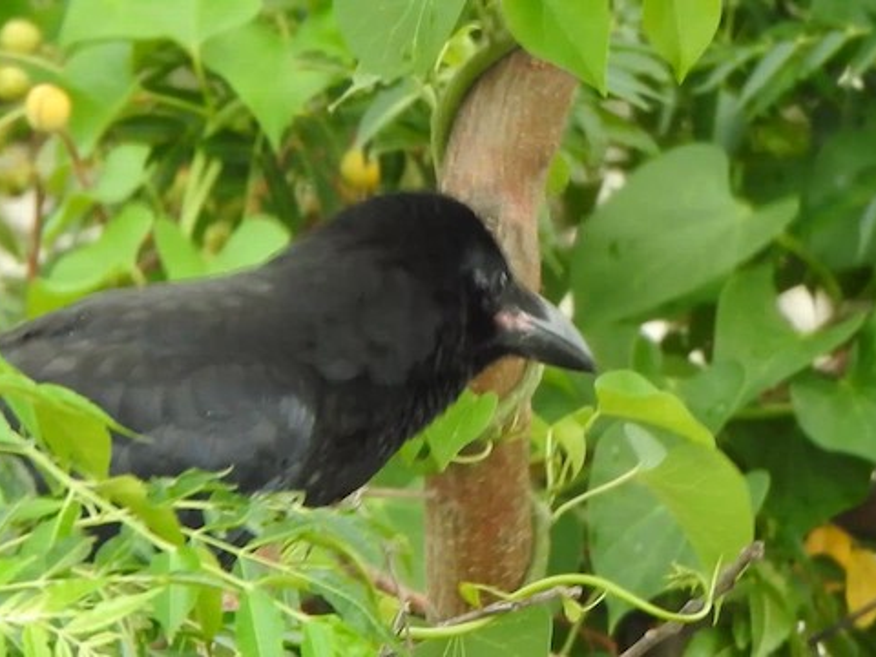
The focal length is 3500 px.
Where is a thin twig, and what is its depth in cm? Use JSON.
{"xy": [35, 214], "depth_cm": 204.1}
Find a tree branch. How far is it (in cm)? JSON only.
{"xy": [508, 208], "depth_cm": 160.7}
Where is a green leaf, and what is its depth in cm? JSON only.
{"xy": [667, 236], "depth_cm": 190.3}
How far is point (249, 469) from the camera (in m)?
1.570
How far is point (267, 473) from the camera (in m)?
1.579
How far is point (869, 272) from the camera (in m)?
1.967
